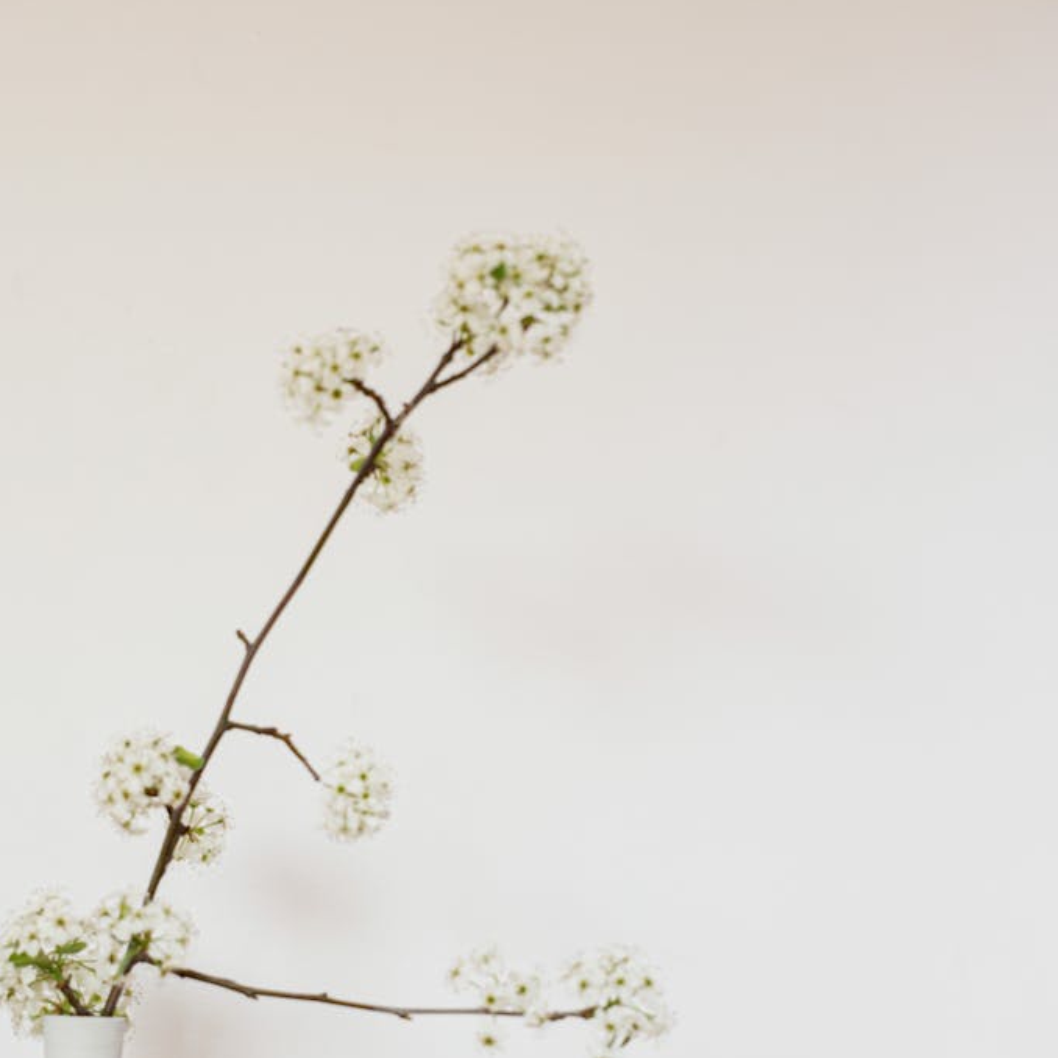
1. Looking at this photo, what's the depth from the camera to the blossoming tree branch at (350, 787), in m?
1.6
